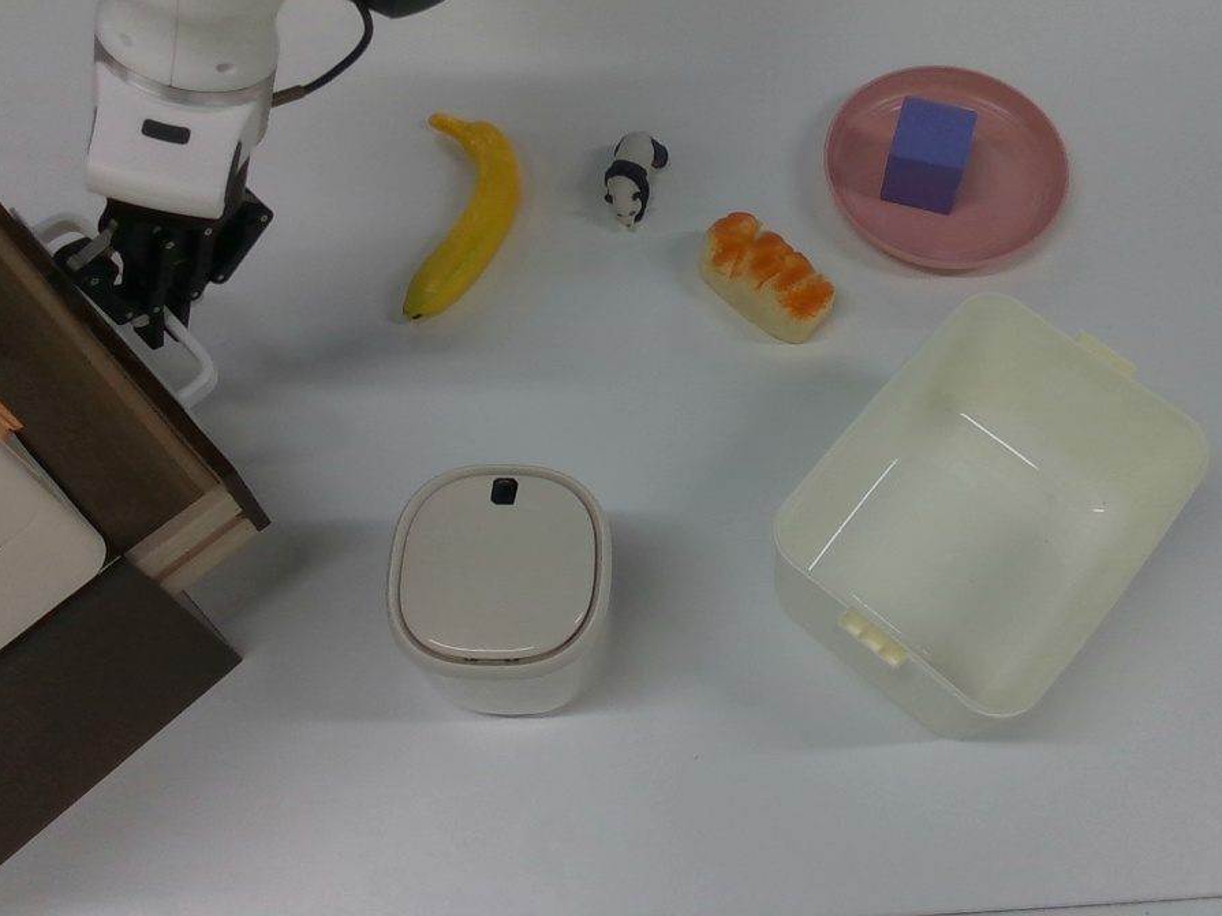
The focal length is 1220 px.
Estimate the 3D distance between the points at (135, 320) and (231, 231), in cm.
8.0
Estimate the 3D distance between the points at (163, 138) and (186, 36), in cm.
5.1
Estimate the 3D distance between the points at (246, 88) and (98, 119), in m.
0.070
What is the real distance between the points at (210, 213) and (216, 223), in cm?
8.5
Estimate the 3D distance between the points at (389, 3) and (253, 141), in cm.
10.5
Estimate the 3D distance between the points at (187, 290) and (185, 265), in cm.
2.0
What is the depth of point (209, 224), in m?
0.679
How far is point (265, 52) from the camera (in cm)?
61.1
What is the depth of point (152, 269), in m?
0.709
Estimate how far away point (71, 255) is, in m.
0.677
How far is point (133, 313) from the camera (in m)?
0.723
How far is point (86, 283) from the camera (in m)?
0.676
